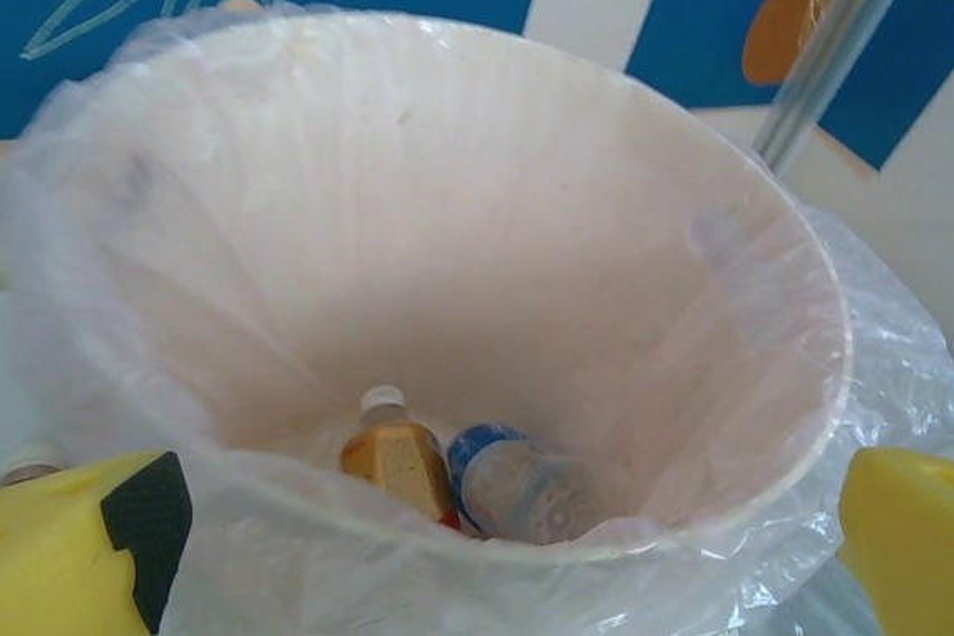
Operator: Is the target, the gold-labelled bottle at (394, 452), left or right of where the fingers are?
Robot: left
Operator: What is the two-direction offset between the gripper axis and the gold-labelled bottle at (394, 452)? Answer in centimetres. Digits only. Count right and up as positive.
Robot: (-6.5, -20.4)
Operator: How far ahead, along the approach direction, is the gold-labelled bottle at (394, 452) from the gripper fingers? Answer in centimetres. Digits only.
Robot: 21.9
